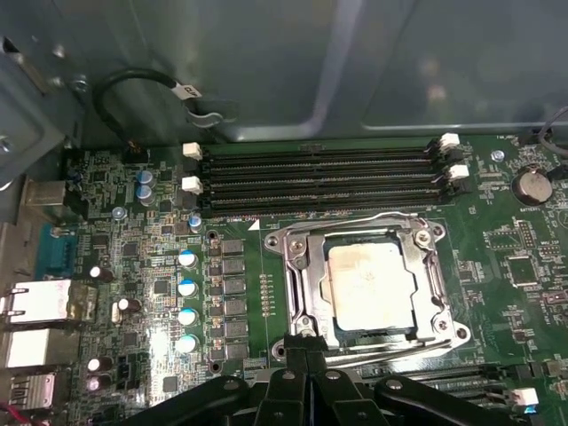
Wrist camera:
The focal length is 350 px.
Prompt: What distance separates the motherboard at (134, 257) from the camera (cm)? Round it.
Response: 19 cm.

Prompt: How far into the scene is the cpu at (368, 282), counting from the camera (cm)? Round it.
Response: 18 cm.

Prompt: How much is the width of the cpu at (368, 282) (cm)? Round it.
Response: 5 cm.

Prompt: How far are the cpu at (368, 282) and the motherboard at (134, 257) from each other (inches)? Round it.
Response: 5 in.

